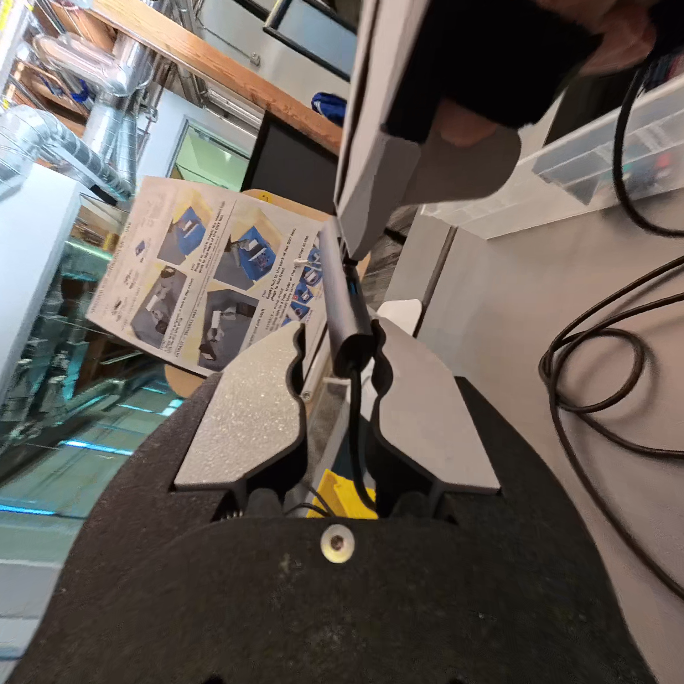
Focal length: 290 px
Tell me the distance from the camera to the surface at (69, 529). 120.9 in
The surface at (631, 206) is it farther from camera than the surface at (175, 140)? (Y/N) N
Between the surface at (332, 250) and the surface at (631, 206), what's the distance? 8.9 in
